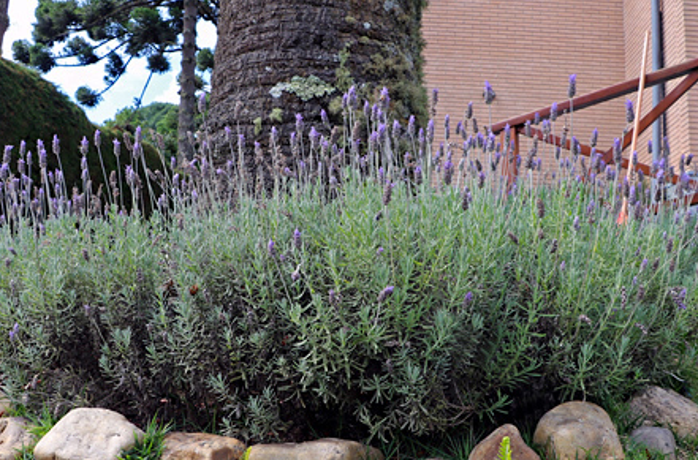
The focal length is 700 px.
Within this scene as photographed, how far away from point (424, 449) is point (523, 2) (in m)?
10.9

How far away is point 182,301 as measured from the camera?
8.81ft

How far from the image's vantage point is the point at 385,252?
2583mm

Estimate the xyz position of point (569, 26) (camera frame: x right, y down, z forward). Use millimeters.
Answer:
(3834, -3569, 12341)

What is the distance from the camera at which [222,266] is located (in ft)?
9.26

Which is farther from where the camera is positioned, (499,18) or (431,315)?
(499,18)

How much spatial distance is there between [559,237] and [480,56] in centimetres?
972

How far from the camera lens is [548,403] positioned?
3003 mm

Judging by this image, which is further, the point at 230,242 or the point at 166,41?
the point at 166,41

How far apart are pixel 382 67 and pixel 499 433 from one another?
7.84 ft

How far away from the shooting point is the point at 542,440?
2.73 m

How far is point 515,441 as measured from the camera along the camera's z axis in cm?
253

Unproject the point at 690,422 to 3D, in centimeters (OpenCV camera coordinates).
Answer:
(142, 80, 302)

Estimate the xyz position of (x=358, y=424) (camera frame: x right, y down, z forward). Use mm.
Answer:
(37, 796, 2894)

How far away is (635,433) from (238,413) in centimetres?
158

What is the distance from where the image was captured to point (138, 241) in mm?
3109

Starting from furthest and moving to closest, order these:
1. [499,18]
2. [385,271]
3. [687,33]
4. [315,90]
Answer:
[499,18]
[687,33]
[315,90]
[385,271]

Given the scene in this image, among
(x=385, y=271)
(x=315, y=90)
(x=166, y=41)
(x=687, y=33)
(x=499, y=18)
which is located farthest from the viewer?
(x=166, y=41)

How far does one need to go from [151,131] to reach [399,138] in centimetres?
172

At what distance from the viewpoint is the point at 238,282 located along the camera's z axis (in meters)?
2.76

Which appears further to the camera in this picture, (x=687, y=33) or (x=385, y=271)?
(x=687, y=33)

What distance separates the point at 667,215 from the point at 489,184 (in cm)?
260

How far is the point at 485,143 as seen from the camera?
2.96 metres
